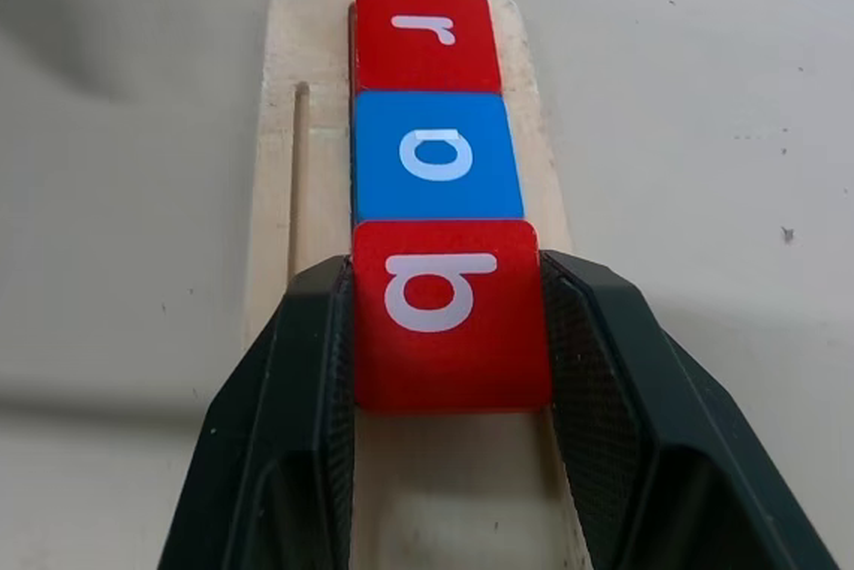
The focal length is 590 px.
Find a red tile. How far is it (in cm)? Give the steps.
Pixel: (450, 319)
Edge pixels: (451, 222), (453, 412)
Apparent span = √((453 - 451)² + (412 - 222)²) = 190 px
Actual span ≈ 3.0 cm
Distance from the camera = focal length · actual span / apparent span = 590 · 3.0 / 190 = 9.3 cm
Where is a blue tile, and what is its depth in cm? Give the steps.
Pixel: (434, 157)
Edge pixels: (355, 157), (513, 153)
Apparent span = √((513 - 355)² + (157 - 153)²) = 158 px
Actual span ≈ 3.1 cm
Distance from the camera = focal length · actual span / apparent span = 590 · 3.1 / 158 = 11.6 cm
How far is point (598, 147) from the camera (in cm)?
13.6
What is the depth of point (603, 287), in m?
0.078
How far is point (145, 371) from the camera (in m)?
0.103
